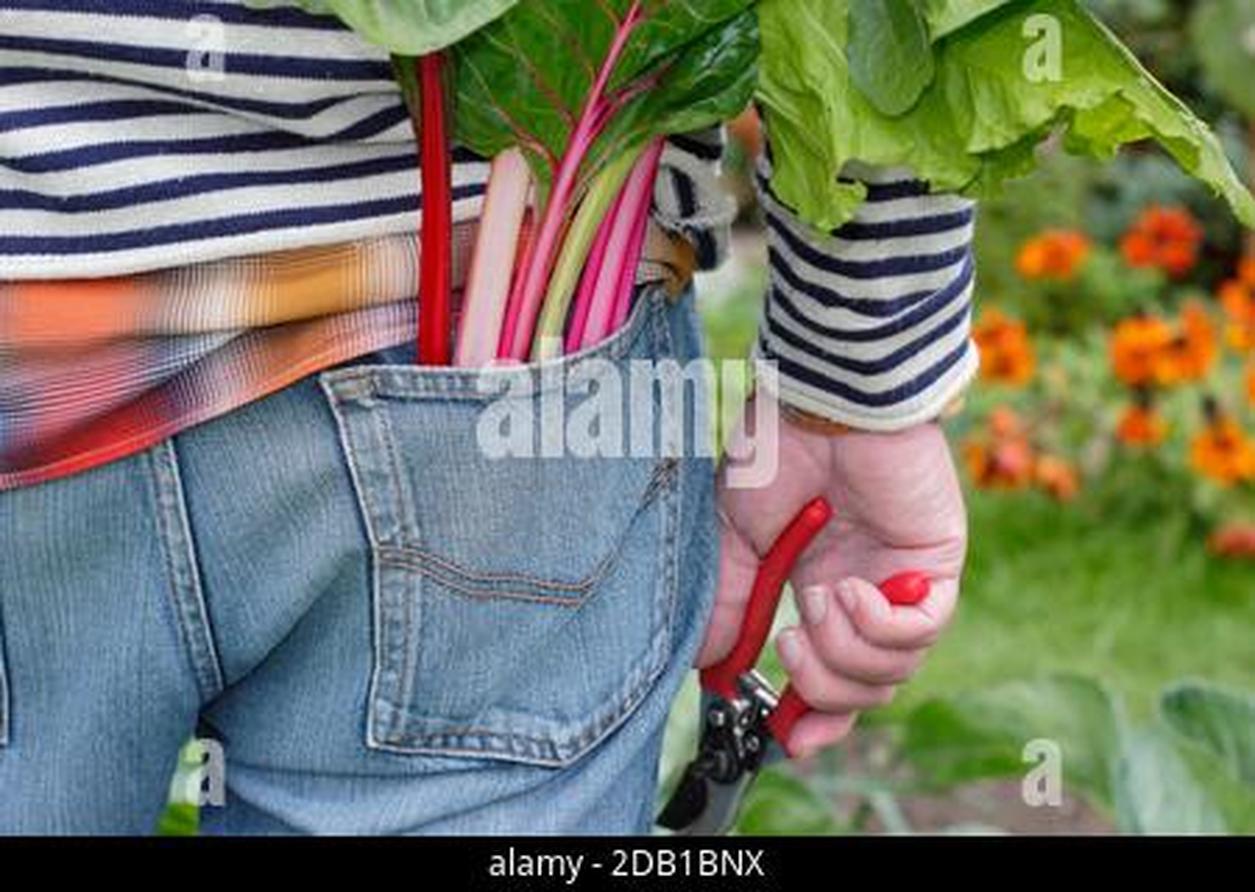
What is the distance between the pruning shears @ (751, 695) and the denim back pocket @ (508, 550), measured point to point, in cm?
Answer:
Just about 23 cm.
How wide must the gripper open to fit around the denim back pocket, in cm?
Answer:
16 cm
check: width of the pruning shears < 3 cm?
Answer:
No.
